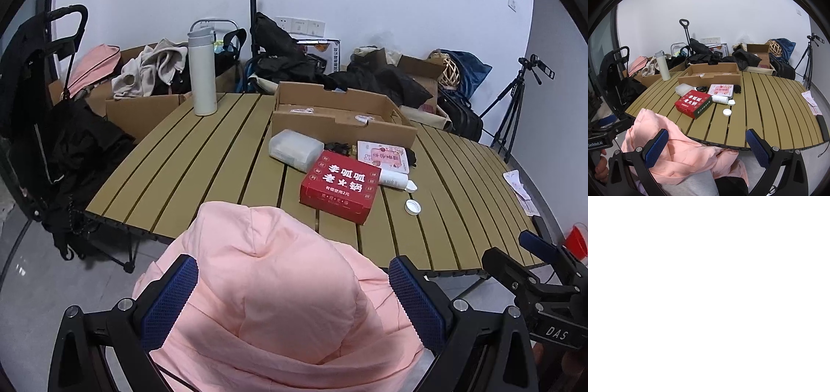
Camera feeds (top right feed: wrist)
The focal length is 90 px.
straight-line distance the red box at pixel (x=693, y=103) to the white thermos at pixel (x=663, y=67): 41.8 centimetres
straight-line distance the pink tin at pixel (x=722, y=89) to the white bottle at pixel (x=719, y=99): 5.9 centimetres
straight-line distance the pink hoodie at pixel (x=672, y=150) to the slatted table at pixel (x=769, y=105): 37.8 centimetres
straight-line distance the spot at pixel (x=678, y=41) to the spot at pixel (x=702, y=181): 141.8 centimetres
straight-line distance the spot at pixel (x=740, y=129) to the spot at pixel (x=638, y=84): 99.8 centimetres
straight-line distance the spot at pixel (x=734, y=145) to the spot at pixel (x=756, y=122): 11.1 centimetres
